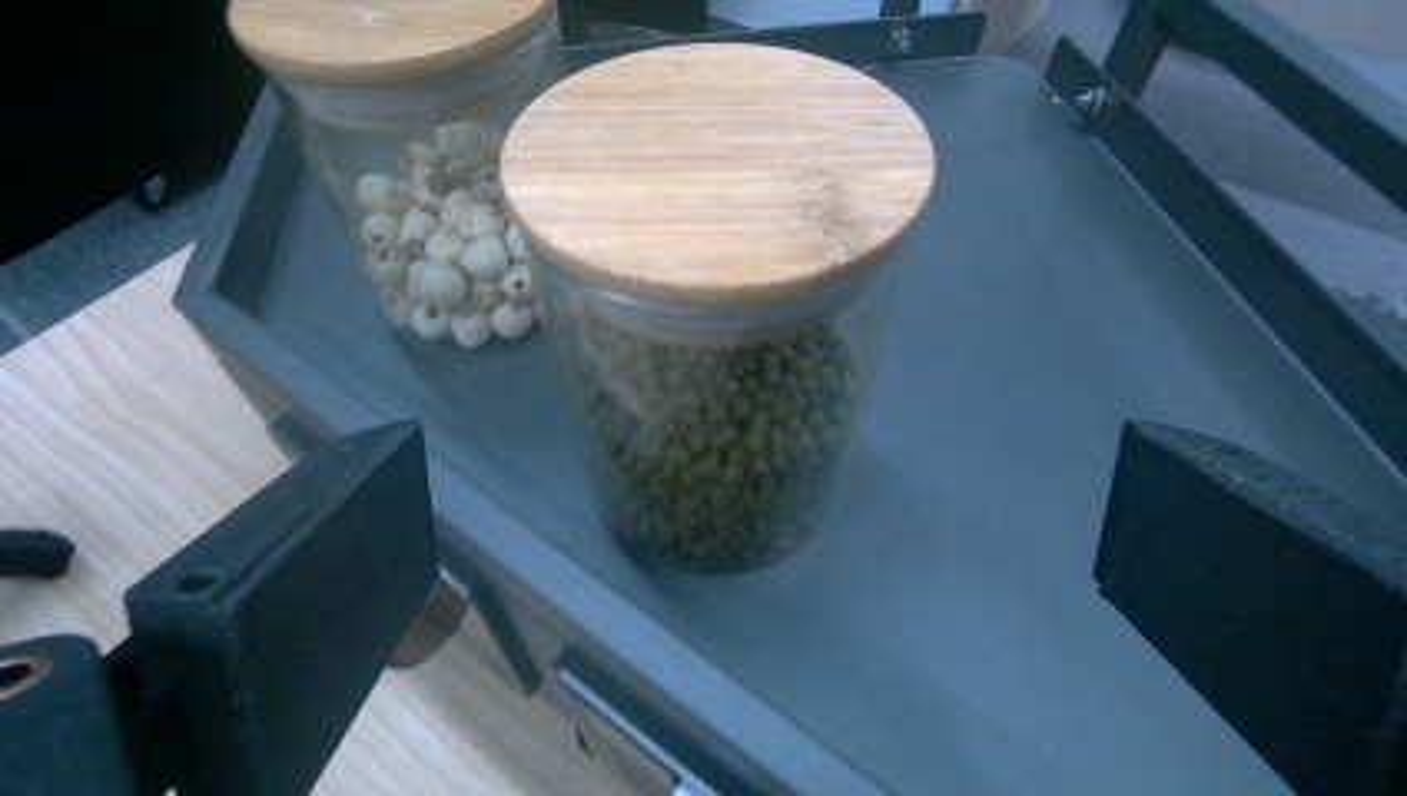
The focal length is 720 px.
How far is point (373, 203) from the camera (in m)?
0.156
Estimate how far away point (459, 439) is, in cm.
17.1
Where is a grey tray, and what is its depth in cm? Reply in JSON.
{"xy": [917, 664], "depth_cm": 13.8}
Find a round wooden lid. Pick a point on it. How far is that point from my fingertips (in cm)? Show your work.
Where the fingertips would meet: pixel (759, 440), depth ≈ 11.2 cm
Round wooden lid: pixel (715, 167), depth ≈ 10.1 cm
Forward = object depth - fingertip depth = 10.1 - 11.2 = -1.1 cm
Right of the fingertips ≈ -0.7 cm
Down from the fingertips ≈ -3.9 cm
Total distance = sqrt(forward^2 + right^2 + down^2) = sqrt((-1.1)^2 + (-0.7)^2 + (-3.9)^2) = 4.1 cm
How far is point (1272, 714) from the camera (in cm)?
6.9
